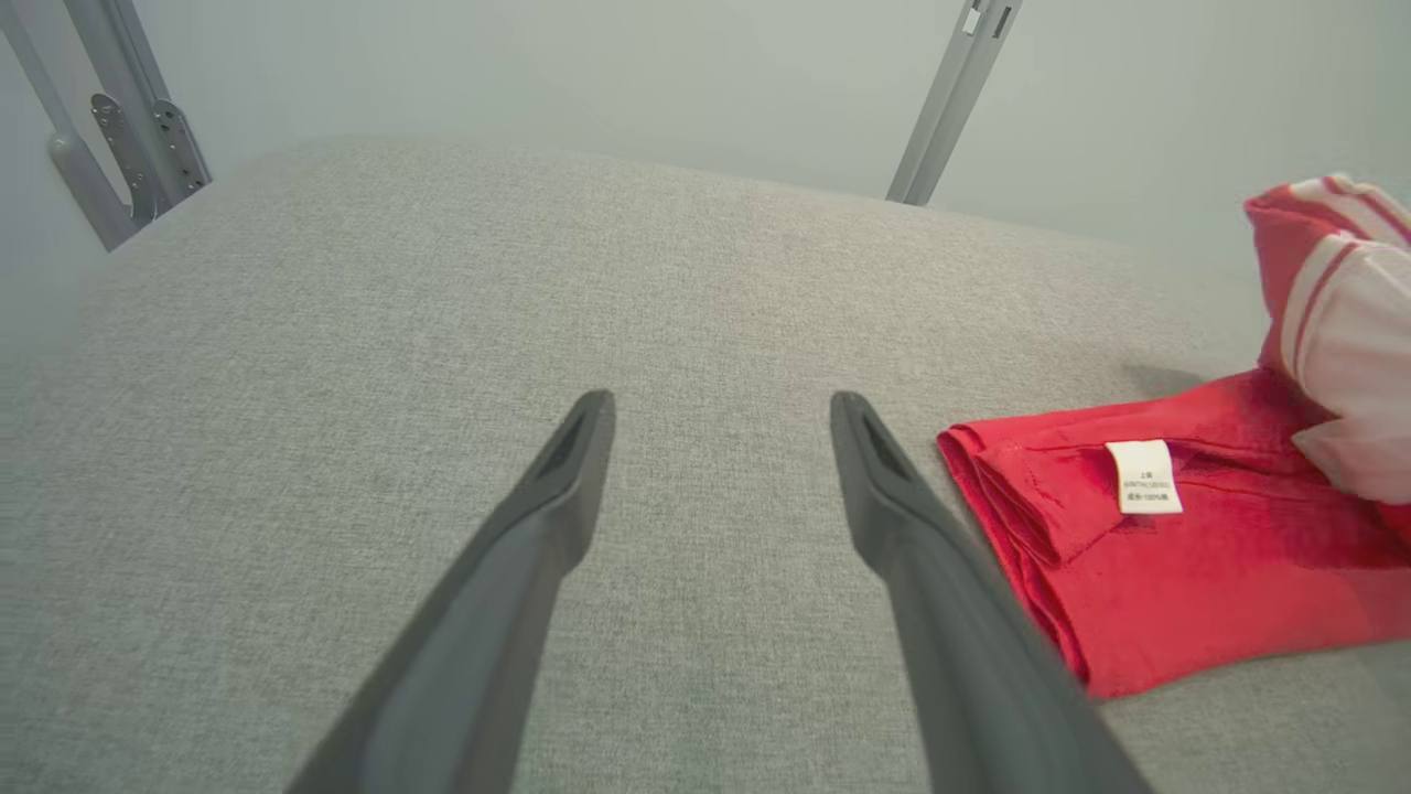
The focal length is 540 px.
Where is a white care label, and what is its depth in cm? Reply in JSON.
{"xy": [1143, 476], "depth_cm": 21.7}
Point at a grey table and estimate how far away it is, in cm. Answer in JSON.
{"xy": [442, 308], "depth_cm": 25.7}
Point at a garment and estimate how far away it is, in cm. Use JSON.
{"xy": [1192, 575], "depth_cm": 20.9}
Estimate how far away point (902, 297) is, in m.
0.327
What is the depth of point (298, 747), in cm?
14.0
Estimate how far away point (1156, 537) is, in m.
0.216
